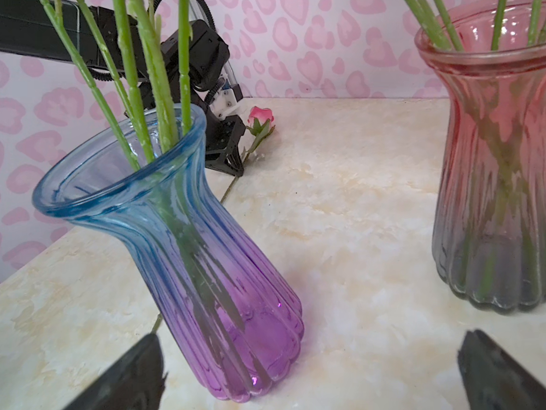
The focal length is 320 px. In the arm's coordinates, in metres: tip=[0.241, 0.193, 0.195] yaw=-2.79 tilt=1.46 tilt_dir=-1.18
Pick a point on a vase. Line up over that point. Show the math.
Vase: at (227, 302)
Spot straight below the gripper: below the image
Error right in the image ≈ -0.087 m
Error up in the image ≈ 0.086 m
Image right, in the arm's axes = (cos(yaw), sin(yaw)) = (cos(-2.79), sin(-2.79)) = (-0.939, -0.344)
Image up, in the arm's axes = (-sin(yaw), cos(yaw)) = (0.344, -0.939)
Move = error right × image right + error up × image up = -0.087 × (-0.939, -0.344) + 0.086 × (0.344, -0.939) = (0.111, -0.051) m
Target = tip + move = (0.241, 0.193) + (0.111, -0.051) = (0.352, 0.142) m
Distance to move = √(0.111² + (-0.051)²) = 0.122 m
Lined up before moving (within 0.02 m)? 0.122 ≥ 0.02, so no
